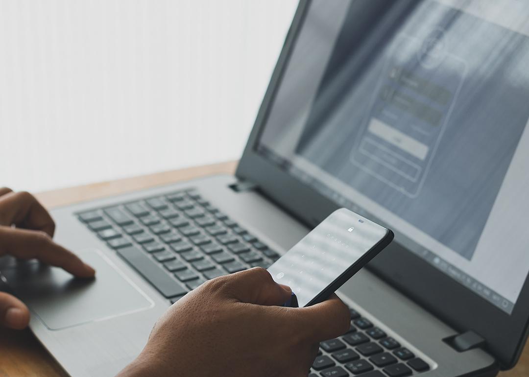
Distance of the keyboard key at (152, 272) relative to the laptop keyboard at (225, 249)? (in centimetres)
7.5
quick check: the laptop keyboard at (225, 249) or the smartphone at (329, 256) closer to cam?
smartphone
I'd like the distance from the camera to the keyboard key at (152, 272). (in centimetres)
85.1
